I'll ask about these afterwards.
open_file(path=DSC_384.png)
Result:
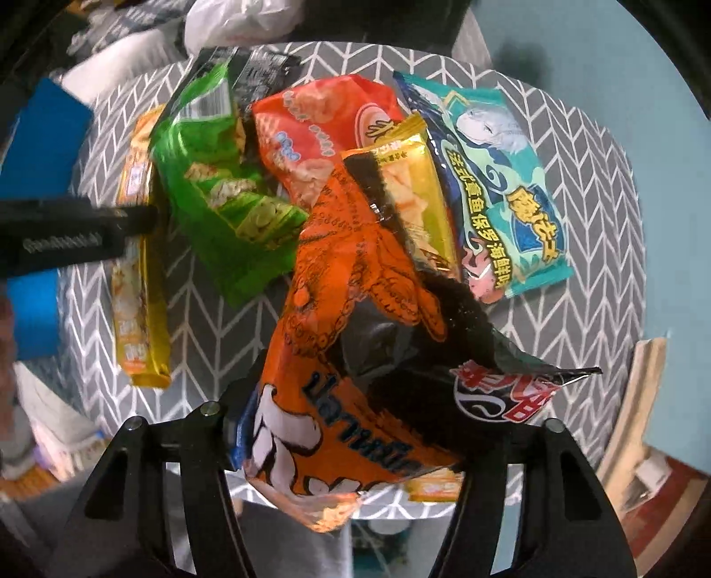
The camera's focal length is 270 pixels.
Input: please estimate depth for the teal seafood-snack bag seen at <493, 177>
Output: 5.4 inches
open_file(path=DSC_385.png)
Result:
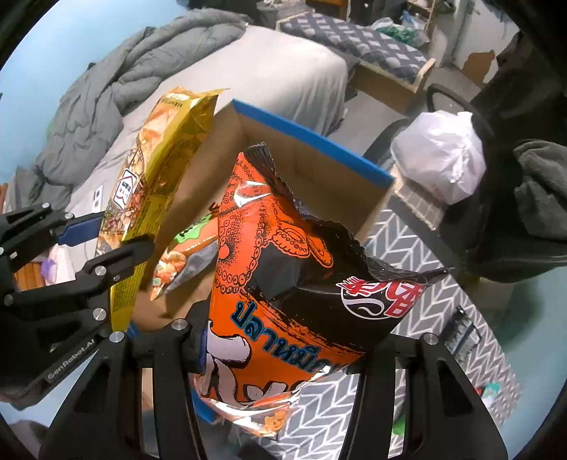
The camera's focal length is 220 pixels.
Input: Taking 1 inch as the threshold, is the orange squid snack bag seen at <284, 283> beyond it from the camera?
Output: yes
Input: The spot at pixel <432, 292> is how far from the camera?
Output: 9.7 inches
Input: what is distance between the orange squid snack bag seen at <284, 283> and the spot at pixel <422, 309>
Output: 11.5 inches
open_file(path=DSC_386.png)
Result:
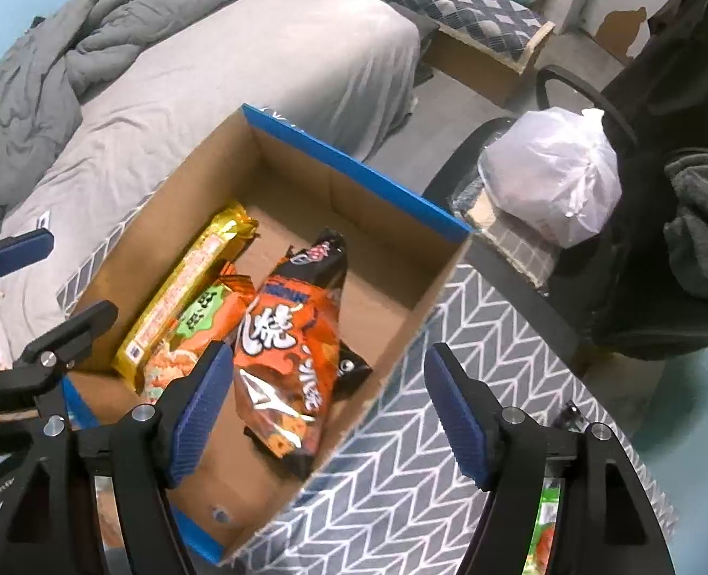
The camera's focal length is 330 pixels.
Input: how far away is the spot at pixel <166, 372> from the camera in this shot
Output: 9.8 inches
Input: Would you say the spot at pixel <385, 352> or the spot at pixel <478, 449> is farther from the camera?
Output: the spot at pixel <385, 352>
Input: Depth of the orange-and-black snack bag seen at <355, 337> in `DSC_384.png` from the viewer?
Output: 2.7 inches
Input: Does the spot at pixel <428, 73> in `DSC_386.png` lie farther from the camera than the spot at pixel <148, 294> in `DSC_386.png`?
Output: yes
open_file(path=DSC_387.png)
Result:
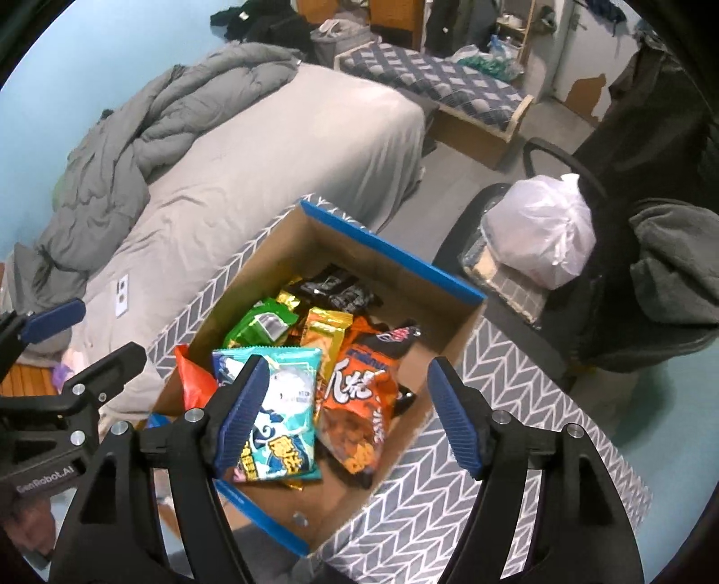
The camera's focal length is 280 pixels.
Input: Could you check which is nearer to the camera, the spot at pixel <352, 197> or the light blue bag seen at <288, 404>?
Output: the light blue bag seen at <288, 404>
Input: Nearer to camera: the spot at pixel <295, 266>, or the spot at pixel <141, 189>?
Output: the spot at pixel <295, 266>
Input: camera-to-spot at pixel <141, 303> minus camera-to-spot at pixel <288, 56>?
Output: -11.7 inches
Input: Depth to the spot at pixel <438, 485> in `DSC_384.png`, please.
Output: 5.0 inches
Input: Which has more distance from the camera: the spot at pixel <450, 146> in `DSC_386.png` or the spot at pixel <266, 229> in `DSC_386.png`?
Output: the spot at pixel <450, 146> in `DSC_386.png`
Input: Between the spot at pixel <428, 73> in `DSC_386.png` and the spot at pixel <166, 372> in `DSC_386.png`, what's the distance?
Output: 61.8 inches
